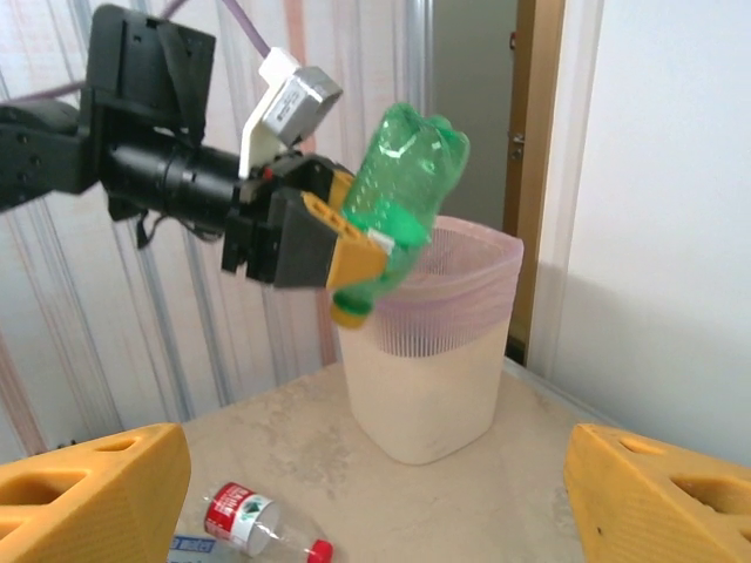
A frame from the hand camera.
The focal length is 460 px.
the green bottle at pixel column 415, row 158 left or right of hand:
right
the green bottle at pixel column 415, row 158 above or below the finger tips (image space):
above
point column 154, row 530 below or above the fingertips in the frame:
below
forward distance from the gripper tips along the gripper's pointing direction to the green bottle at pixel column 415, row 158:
21.2 centimetres
